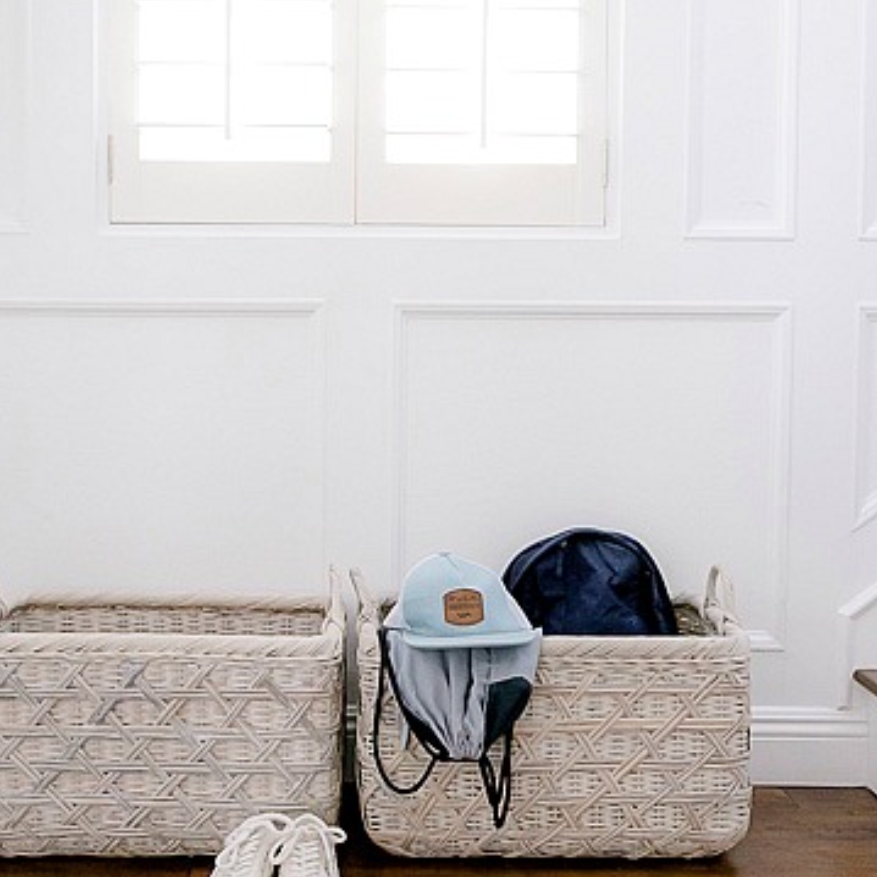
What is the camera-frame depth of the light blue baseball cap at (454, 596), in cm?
201.6
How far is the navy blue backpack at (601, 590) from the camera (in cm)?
235.2
